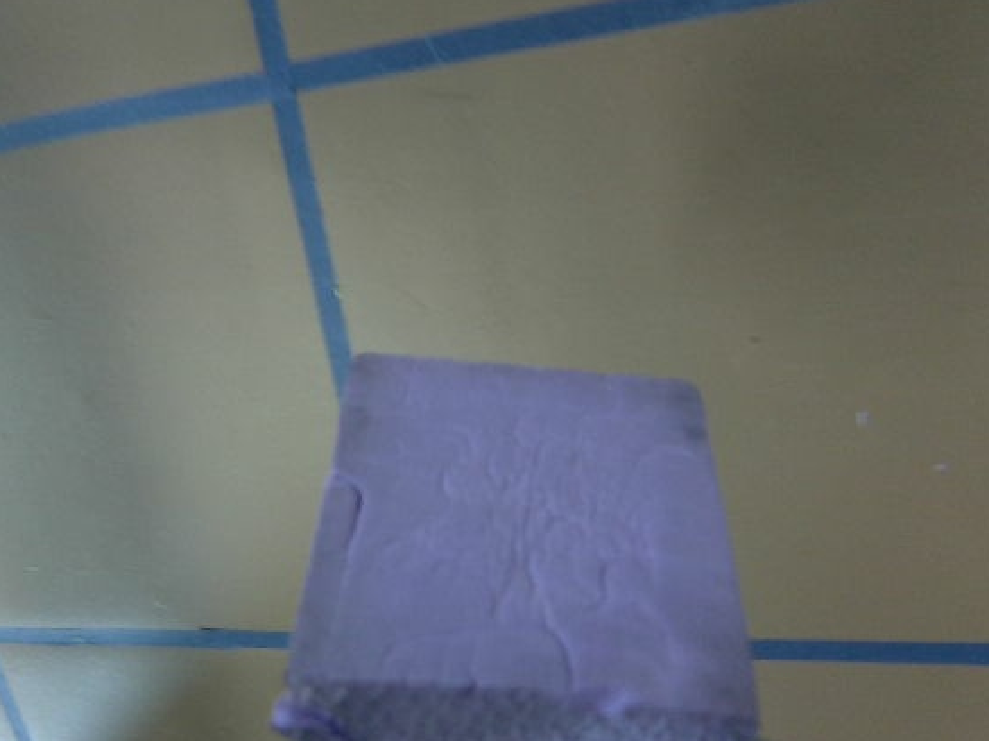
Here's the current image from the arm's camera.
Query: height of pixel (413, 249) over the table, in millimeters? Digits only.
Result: 0
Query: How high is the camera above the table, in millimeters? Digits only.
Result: 283
